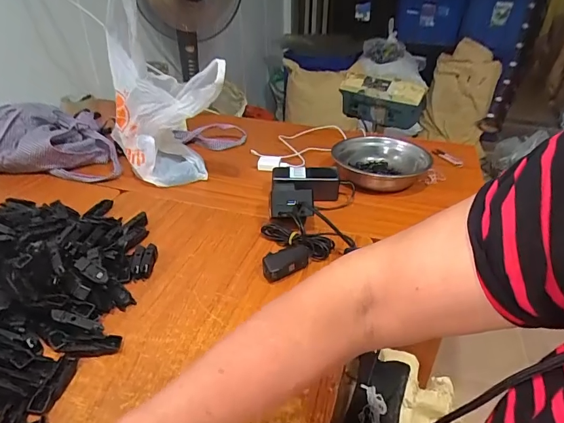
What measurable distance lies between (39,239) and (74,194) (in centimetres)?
24.5

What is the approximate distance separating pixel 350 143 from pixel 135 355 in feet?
1.982

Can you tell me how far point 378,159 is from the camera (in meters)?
0.869

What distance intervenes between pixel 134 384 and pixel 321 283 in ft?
0.876

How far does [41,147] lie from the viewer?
774 mm

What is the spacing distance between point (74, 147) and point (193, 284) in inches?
19.74

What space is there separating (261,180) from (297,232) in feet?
0.816

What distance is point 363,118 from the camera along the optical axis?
1259mm

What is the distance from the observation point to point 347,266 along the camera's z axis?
30.6 centimetres

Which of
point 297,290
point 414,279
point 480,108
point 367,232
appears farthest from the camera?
point 480,108

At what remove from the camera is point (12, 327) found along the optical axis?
1.496ft

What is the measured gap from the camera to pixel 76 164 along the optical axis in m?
0.831

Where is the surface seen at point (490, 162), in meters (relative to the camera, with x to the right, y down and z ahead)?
(1.162, -0.275, 2.163)

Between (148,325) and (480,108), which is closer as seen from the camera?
(148,325)

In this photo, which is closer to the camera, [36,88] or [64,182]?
[64,182]

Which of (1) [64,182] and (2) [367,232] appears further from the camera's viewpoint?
(1) [64,182]

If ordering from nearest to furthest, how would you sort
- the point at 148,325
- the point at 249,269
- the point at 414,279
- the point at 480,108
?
the point at 414,279 < the point at 148,325 < the point at 249,269 < the point at 480,108

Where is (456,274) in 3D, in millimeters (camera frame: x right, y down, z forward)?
(107, 38, 238)

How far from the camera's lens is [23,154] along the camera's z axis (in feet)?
2.553

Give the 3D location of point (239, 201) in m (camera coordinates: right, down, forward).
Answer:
(-0.082, -0.019, 0.750)

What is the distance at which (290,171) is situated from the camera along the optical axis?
742 mm

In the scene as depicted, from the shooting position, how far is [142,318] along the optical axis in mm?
509

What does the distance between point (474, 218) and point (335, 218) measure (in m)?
0.454
